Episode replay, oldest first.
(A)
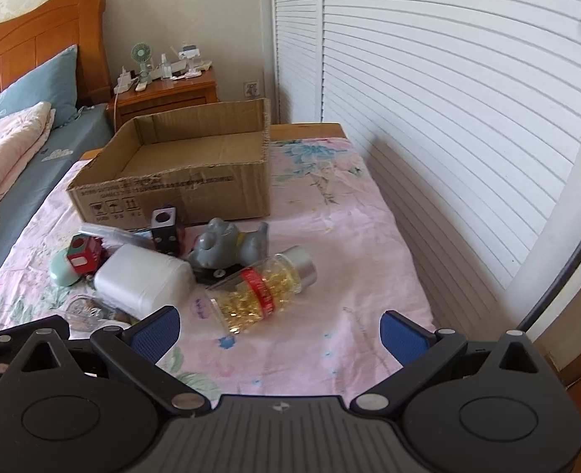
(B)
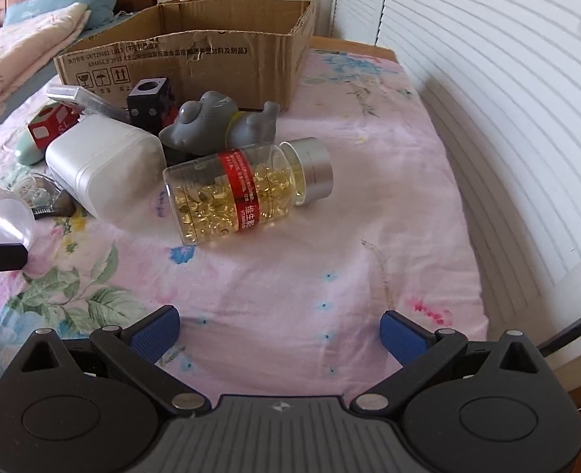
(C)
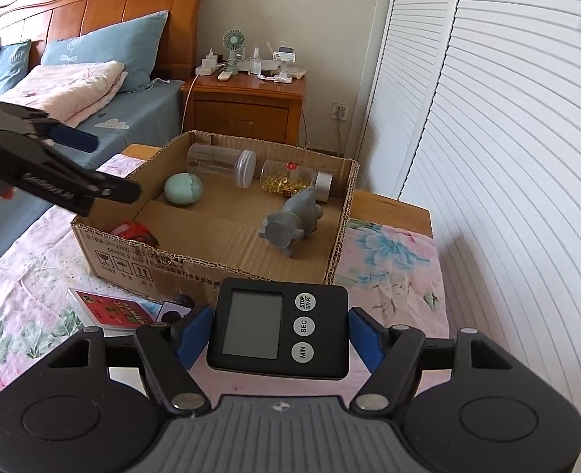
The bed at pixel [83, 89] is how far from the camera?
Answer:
79.1 cm
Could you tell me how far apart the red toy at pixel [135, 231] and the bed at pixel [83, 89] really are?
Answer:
87.0 cm
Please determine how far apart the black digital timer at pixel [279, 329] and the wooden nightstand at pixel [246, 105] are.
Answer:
113.4 cm
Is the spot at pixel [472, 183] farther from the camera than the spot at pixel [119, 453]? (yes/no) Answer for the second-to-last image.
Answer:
yes
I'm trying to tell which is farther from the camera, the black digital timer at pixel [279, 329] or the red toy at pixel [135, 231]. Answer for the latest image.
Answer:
the red toy
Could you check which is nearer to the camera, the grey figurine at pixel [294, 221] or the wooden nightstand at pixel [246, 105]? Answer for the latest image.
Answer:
the grey figurine
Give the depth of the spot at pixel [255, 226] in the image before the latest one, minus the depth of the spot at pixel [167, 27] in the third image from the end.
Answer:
-101.9 cm
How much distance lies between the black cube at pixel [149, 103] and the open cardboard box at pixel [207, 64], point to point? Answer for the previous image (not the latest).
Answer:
6.2 cm
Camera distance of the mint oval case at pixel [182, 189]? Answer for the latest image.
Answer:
37.5 cm
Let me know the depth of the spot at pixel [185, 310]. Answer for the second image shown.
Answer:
15.1 cm
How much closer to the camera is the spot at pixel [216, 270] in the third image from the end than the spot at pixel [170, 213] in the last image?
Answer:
6.5 cm
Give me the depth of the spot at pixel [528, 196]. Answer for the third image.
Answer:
33.0 cm
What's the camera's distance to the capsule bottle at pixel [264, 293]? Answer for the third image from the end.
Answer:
24.5 cm
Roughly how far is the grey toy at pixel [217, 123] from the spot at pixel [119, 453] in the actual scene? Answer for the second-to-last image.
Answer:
18.7 cm
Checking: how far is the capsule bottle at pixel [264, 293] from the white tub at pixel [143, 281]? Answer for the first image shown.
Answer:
10.8 cm
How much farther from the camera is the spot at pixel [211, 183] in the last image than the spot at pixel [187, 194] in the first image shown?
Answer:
9.6 cm
